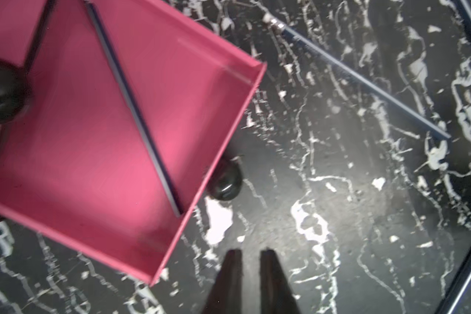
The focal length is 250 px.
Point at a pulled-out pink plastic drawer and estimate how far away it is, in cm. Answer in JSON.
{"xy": [73, 182], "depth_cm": 20.0}
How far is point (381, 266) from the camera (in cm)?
22.6
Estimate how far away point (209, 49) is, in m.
0.20
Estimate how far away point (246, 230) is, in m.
0.22
